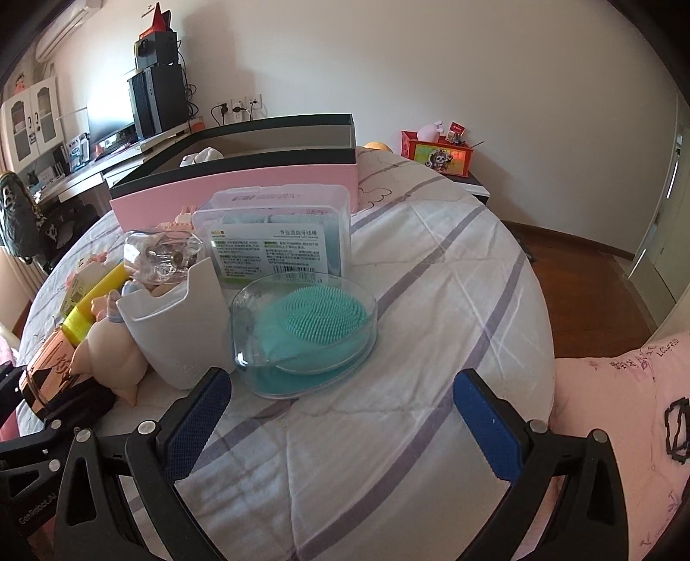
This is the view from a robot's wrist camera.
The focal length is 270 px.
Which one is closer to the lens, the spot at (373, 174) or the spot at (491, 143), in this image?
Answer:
The spot at (373, 174) is closer.
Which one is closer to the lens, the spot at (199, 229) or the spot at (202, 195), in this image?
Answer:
The spot at (199, 229) is closer.
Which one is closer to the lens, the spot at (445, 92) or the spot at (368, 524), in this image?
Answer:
The spot at (368, 524) is closer.
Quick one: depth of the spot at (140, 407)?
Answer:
I'd say 10.3 cm.
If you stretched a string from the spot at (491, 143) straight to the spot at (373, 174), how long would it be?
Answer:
The distance is about 138.6 cm.
